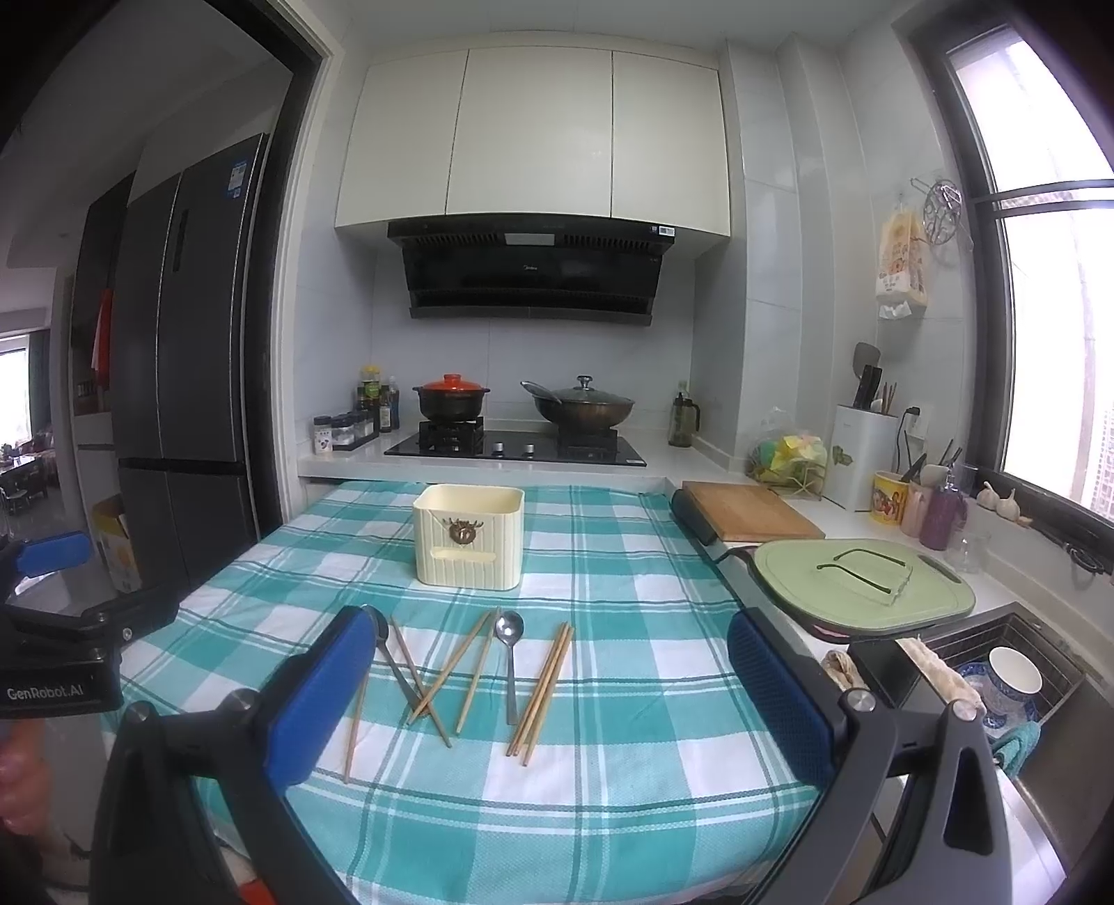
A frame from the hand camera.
How wide must the gripper open to fit around the red-lidded pot at pixel (450, 400)?
Options: 40 centimeters | 82 centimeters | 10 centimeters | 20 centimeters

20 centimeters

I'm trying to figure out if the metal spoon at pixel (508, 626) or the black range hood at pixel (470, 265) is closer to the camera. Which?
Options: the black range hood | the metal spoon

the metal spoon

